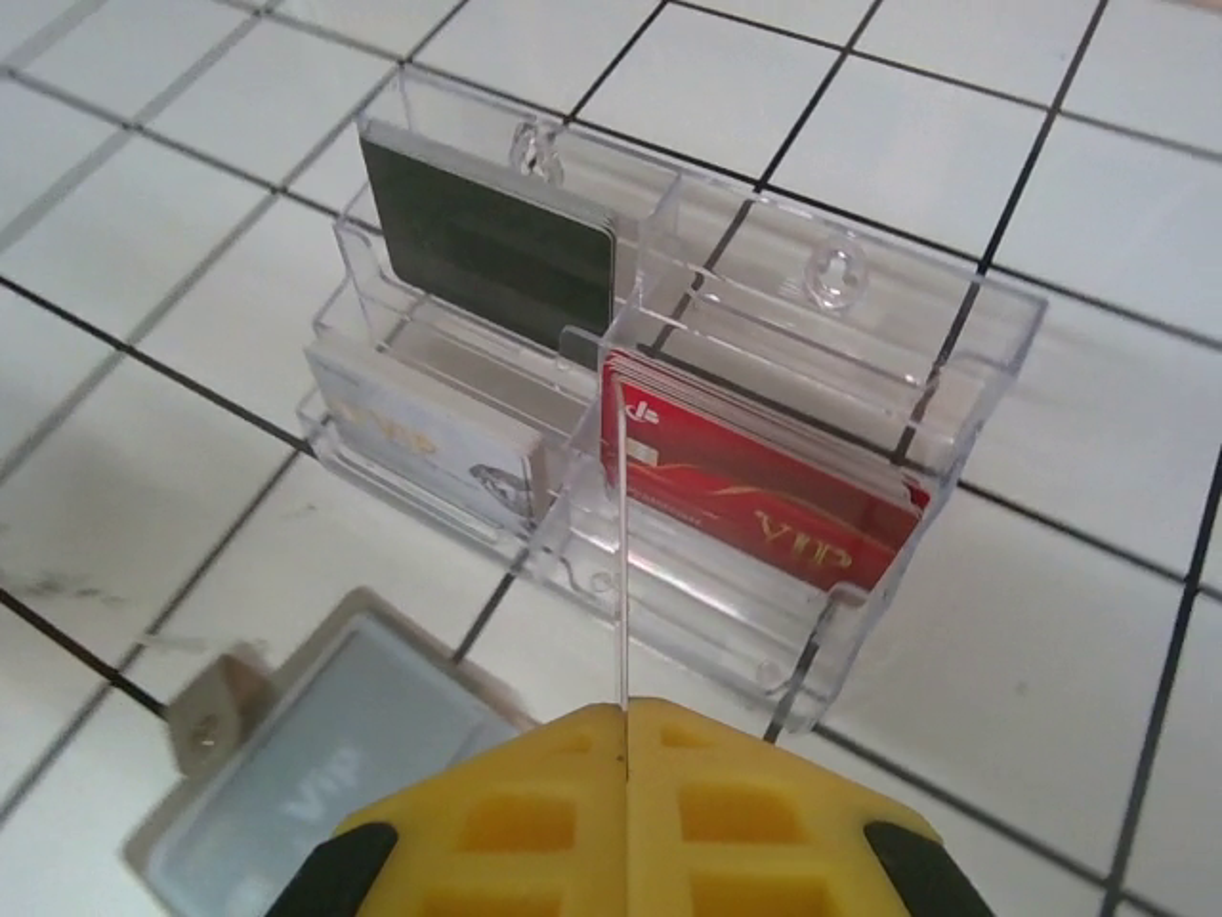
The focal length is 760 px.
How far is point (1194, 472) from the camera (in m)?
0.260
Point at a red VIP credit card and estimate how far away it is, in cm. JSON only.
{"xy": [766, 501], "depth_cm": 20.5}
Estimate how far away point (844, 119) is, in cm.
34.6
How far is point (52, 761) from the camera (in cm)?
24.2
